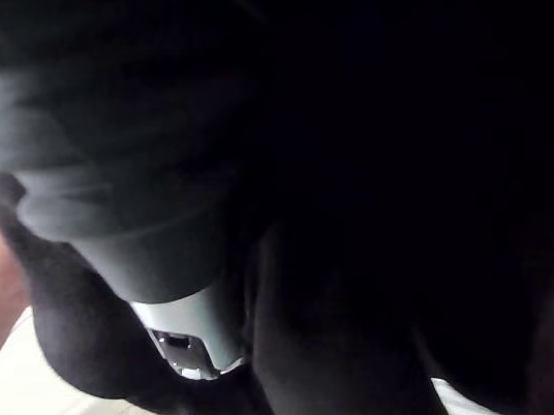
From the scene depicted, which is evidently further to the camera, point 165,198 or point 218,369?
point 218,369

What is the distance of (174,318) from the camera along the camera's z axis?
7.6cm

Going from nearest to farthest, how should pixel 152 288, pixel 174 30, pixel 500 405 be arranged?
pixel 174 30 → pixel 152 288 → pixel 500 405

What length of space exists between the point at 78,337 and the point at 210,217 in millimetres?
63

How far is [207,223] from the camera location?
0.217ft

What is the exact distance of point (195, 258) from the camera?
0.229 feet

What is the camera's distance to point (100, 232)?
2.37 inches

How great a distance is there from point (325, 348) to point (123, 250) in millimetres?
49

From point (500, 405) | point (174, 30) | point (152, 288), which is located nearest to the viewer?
point (174, 30)

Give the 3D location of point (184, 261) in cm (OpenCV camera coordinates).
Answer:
(-2.1, 1.2, 6.9)

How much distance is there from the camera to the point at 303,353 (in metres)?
0.070

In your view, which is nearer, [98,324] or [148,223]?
[148,223]

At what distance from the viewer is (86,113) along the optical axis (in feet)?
0.161

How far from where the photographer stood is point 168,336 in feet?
0.267

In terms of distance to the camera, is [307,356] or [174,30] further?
[307,356]

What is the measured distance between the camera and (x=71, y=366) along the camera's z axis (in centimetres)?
9.7

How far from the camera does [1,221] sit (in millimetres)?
80

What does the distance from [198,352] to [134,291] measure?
27 millimetres

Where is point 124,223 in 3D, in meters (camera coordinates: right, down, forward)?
(-0.029, 0.003, 0.059)

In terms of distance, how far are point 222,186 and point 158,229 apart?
0.016 metres

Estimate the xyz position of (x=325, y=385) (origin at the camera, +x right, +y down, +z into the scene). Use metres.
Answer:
(0.011, 0.040, 0.068)

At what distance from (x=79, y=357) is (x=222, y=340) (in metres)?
0.049

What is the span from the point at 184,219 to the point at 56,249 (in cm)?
4.6
